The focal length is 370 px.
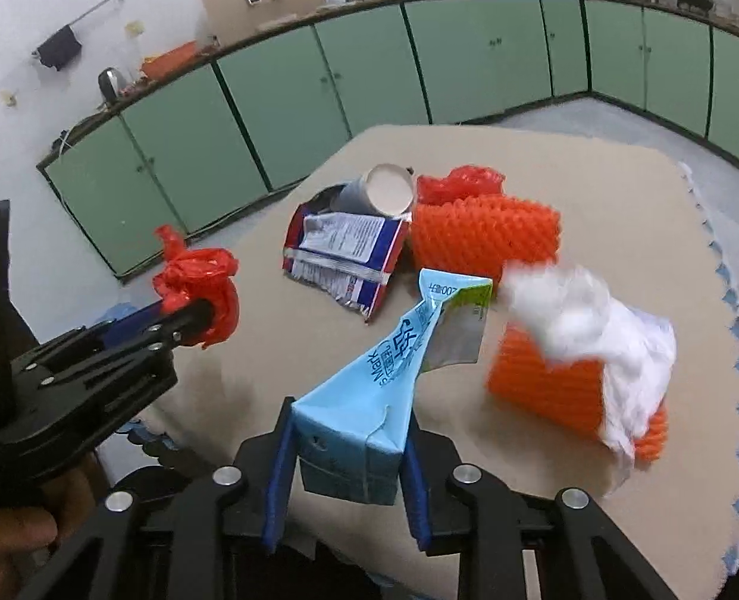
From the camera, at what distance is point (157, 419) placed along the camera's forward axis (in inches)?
12.33

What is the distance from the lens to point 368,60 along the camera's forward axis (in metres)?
1.409

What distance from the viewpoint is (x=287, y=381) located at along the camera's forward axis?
281 mm

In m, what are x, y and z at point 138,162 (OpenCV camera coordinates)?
(-0.981, -0.608, 1.263)

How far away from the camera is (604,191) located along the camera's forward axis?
0.352 metres

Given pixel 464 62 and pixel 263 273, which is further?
pixel 464 62

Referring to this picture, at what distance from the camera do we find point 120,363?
0.126 m

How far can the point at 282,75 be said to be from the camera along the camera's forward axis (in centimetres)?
131.8

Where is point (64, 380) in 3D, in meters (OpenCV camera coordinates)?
(-0.127, 0.033, 0.110)

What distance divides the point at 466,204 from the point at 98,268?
5.829ft

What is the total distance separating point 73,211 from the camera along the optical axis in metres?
1.222

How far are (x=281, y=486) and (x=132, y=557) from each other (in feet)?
0.144

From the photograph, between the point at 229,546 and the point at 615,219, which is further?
the point at 615,219

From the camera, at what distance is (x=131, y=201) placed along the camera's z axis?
1.347 meters

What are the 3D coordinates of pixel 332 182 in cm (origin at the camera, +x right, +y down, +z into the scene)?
(-5.1, -17.1, 51.0)

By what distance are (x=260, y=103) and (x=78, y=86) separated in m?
1.131

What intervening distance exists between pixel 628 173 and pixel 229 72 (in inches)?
57.73

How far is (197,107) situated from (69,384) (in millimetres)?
1535

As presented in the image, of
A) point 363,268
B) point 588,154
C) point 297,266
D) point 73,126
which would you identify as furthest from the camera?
point 73,126

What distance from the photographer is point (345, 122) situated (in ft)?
5.145

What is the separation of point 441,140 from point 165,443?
1.854 feet

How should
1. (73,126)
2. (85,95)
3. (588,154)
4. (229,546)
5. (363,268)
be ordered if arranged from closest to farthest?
(229,546)
(363,268)
(588,154)
(73,126)
(85,95)

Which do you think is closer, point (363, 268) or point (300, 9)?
point (363, 268)
